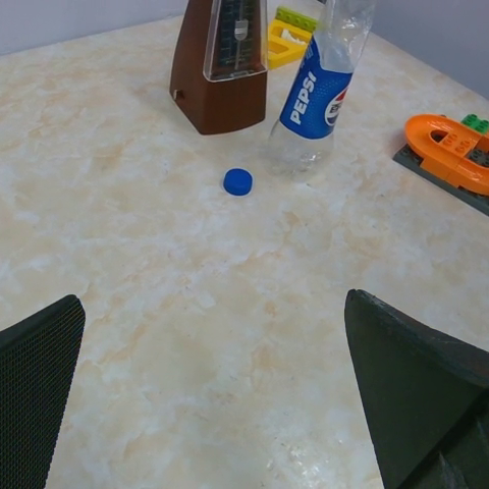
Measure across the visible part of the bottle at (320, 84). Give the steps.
Actual span ~ 4.9 cm
Endpoints: (295, 77), (346, 93)
Span in pixels = sqrt((346 - 295)**2 + (93 - 77)**2) = 53 px
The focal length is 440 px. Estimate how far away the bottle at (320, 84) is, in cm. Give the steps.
Depth = focal length * actual span / span in pixels = 440 * 4.9 / 53 = 40.7 cm
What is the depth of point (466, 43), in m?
0.700
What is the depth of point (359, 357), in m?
0.135
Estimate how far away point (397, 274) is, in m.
0.421
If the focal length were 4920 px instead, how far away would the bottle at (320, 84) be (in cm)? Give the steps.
Depth = focal length * actual span / span in pixels = 4920 * 4.9 / 53 = 454.9 cm
